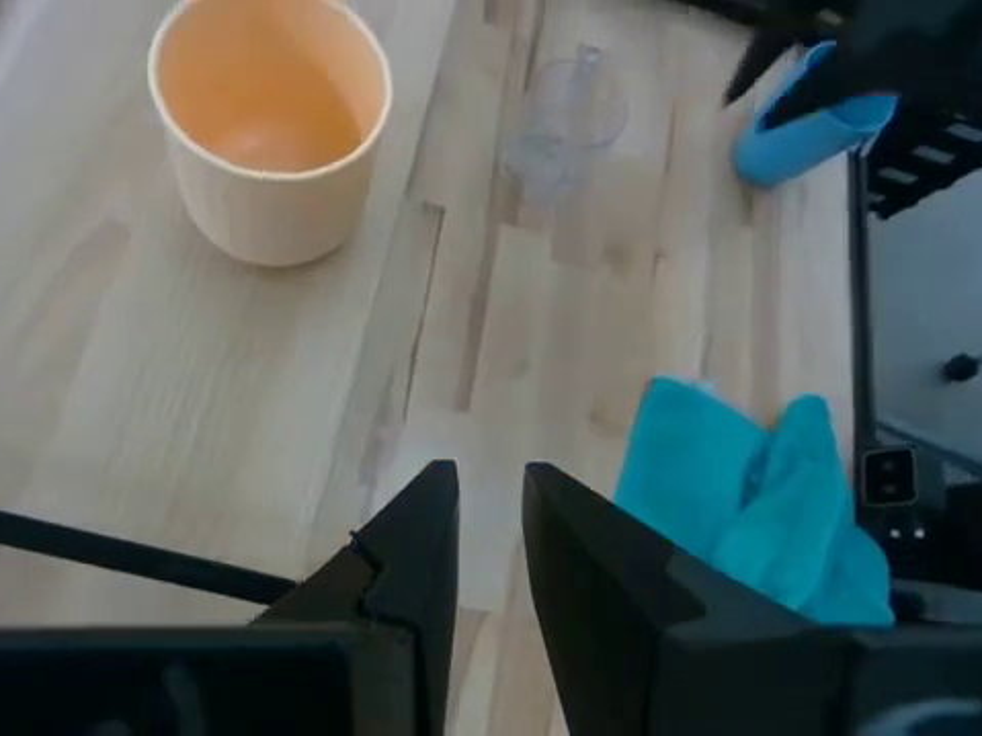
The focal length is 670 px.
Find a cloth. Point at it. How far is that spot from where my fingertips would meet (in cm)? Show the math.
Where the fingertips would meet: at (493, 489), depth: about 11.0 cm
Cloth: at (734, 486), depth: about 48.3 cm
Ahead = object depth - fingertip depth = 48.3 - 11.0 = 37.3 cm
Right of the fingertips: about 21.1 cm
Down from the fingertips: about 6.4 cm
Distance = sqrt(ahead^2 + right^2 + down^2) = sqrt(37.3^2 + 21.1^2 + 6.4^2) = 43.3 cm
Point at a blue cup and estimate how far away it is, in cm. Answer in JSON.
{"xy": [780, 152], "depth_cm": 53.8}
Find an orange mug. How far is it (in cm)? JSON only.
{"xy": [269, 66], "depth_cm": 27.1}
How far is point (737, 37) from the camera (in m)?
0.624
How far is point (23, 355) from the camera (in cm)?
27.8
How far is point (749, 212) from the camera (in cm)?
57.2
